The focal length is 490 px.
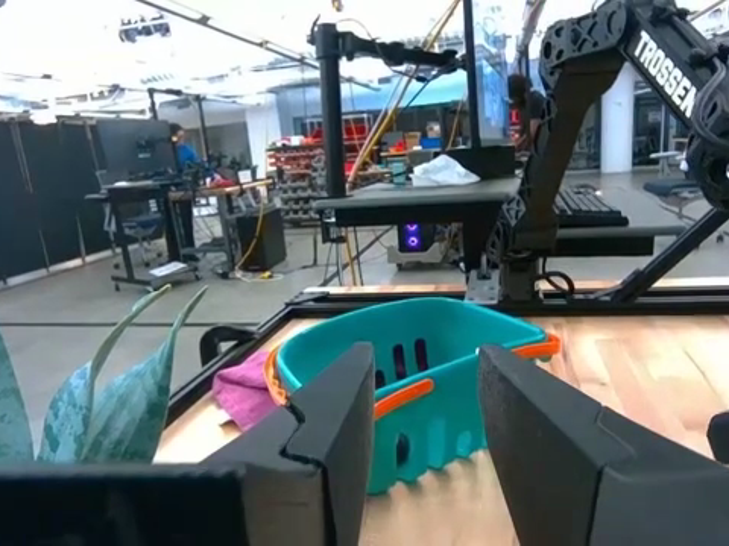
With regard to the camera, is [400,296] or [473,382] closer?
[473,382]

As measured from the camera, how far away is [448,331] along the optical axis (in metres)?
0.49

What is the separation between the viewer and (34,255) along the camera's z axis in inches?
174.73

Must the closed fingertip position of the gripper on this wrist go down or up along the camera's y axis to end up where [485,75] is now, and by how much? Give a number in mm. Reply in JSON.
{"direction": "up", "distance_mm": 536}

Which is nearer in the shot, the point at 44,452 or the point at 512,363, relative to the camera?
the point at 512,363

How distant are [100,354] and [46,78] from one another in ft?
19.21

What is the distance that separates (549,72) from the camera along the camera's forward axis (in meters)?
0.52

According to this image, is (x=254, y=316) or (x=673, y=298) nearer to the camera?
(x=673, y=298)

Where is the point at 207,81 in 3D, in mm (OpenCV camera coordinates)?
(-1578, -1935, 5011)

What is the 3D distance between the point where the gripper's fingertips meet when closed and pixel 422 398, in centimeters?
23.4

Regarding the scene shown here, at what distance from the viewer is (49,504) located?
0.04 m

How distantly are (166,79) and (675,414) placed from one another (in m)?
5.47

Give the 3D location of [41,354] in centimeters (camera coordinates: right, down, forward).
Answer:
(-188.1, 47.5, 291.3)

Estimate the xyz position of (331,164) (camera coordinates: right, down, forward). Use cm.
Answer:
(-7.7, -26.2, 119.6)

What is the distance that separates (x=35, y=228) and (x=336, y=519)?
527.4 cm

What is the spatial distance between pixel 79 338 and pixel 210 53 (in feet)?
10.37

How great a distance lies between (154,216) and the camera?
4235 millimetres

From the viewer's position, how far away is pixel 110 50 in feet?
16.19

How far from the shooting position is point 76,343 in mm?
3016

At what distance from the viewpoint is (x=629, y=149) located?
169.25 inches

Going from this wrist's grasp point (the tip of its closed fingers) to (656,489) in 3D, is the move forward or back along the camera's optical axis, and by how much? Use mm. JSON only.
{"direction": "back", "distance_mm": 62}

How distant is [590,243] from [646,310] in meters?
0.29

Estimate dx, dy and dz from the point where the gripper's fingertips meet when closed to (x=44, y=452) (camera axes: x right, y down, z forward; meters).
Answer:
(-0.117, 0.038, 0.052)

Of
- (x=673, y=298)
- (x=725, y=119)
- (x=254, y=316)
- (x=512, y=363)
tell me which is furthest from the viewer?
(x=254, y=316)

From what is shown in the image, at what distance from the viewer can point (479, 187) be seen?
3.830 feet

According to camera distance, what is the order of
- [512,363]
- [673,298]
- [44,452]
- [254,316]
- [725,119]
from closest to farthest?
[512,363]
[44,452]
[725,119]
[673,298]
[254,316]

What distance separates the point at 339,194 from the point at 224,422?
31.35 inches
